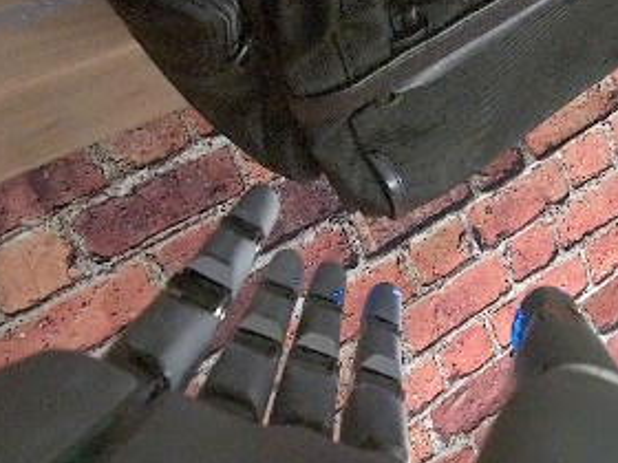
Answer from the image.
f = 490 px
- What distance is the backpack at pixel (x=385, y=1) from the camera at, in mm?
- 187 mm or so.
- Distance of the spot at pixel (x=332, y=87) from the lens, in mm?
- Depth: 216 mm.
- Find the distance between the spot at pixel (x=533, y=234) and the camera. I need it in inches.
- Roughly 27.4 in from the viewpoint.
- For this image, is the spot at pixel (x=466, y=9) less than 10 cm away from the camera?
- No.
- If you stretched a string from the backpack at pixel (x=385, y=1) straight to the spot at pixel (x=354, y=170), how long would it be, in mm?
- 97 mm or so.
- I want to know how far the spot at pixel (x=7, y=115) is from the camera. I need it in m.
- Depth: 0.418 m.
